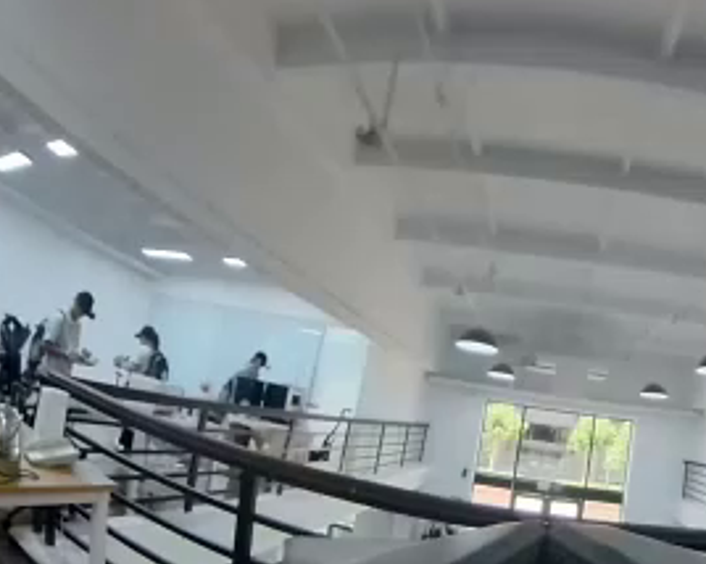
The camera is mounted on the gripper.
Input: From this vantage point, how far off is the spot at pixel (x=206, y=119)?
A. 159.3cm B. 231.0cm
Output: B. 231.0cm
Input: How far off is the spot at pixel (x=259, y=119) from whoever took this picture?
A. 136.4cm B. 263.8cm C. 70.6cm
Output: B. 263.8cm
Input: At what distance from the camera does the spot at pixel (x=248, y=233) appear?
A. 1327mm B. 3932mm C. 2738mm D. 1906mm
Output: C. 2738mm
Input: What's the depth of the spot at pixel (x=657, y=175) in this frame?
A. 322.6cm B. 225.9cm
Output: B. 225.9cm
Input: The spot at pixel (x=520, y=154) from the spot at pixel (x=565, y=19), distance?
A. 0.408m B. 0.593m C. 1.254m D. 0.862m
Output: C. 1.254m
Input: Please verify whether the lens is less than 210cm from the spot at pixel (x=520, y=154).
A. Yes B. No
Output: B. No
